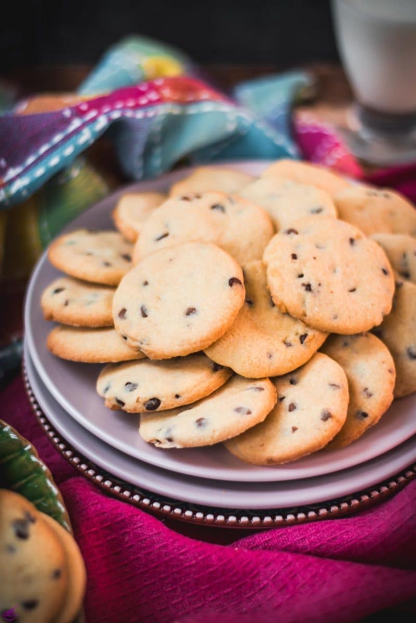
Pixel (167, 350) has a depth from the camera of 43.0 centimeters.
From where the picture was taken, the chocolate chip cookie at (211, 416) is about 41.7 centimeters away.
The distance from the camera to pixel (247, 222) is 48.4 centimeters.
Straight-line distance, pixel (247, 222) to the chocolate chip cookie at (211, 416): 11.8 centimeters.
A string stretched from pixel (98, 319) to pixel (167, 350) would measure 5.0 centimeters.
